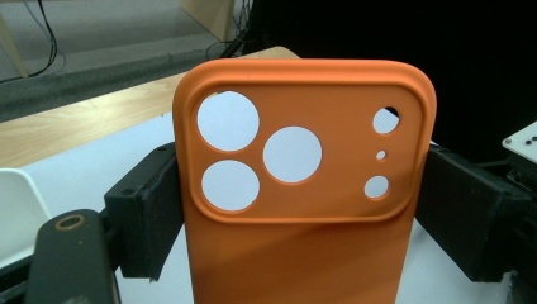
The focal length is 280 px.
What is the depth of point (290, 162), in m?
0.415
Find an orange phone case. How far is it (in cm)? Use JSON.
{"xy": [310, 247], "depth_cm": 8.2}
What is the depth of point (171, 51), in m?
1.728
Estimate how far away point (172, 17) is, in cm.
202.1
